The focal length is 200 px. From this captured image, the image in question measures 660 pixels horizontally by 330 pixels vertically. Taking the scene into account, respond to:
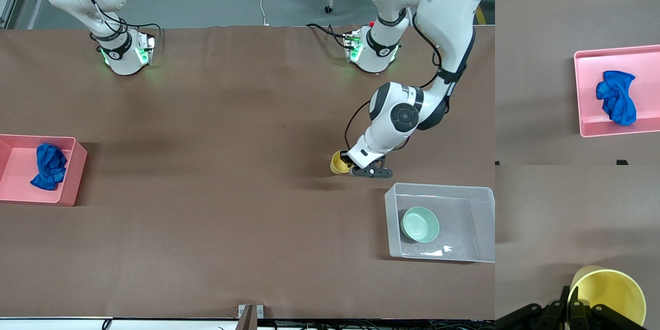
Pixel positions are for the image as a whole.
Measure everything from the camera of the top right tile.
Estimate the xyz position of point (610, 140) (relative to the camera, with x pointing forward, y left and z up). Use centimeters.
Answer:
(65.1, -10.9, -19.3)

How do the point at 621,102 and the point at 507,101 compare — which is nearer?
the point at 621,102

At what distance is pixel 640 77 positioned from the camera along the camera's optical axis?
0.635 metres

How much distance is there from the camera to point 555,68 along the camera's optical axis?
24.70 inches

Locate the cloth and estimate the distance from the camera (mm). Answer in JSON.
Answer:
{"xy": [616, 97], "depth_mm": 604}

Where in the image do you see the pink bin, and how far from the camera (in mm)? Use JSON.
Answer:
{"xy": [633, 49], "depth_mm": 585}

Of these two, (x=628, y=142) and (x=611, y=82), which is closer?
(x=611, y=82)

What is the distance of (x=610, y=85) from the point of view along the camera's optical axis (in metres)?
0.610

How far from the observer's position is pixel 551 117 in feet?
2.104

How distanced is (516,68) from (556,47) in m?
0.144

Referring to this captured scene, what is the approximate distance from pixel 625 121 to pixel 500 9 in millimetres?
515

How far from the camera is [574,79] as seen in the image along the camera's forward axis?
63.2 centimetres

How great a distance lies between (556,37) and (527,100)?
8.70 inches

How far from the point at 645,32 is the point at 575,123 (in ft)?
1.194

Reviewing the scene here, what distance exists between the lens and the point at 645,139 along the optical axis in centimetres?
65.3

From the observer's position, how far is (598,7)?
0.613 metres

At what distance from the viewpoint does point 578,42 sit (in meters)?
0.621

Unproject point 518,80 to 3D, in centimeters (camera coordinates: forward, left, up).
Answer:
(62.9, 19.1, 0.7)
